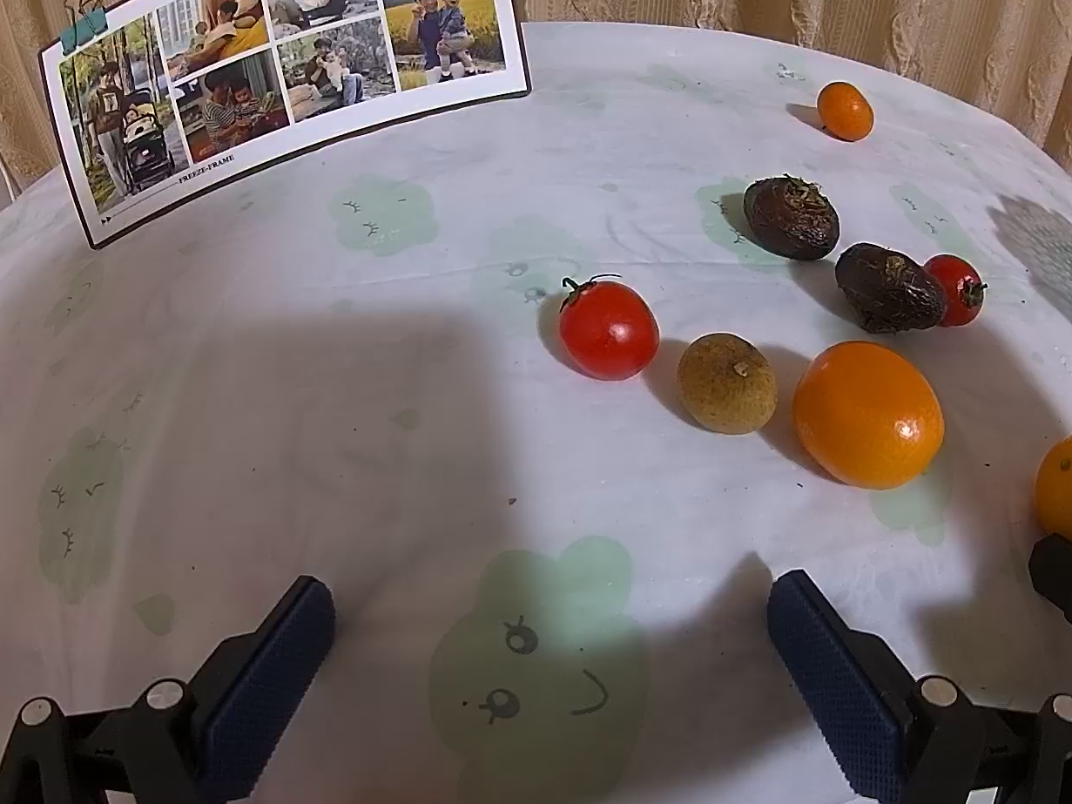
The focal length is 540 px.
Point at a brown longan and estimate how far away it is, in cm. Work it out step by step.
Pixel: (727, 382)
Edges: (727, 334), (727, 434)
Span in pixels = 434 - 334 = 100 px
Physical span ~ 2.5 cm
Distance from the camera = focal length * physical span / span in pixels = 540 * 2.5 / 100 = 13.5 cm
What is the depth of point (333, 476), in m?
0.13
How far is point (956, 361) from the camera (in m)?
0.15
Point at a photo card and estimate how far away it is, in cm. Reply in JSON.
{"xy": [286, 63], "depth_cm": 22.3}
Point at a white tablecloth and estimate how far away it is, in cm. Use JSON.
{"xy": [294, 376], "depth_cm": 15.2}
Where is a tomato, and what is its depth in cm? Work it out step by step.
Pixel: (610, 330)
Edges: (609, 274), (609, 381)
Span in pixels = 381 - 274 = 107 px
Physical span ~ 2.9 cm
Distance from the camera = focal length * physical span / span in pixels = 540 * 2.9 / 107 = 14.6 cm
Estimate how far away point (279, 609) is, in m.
0.09
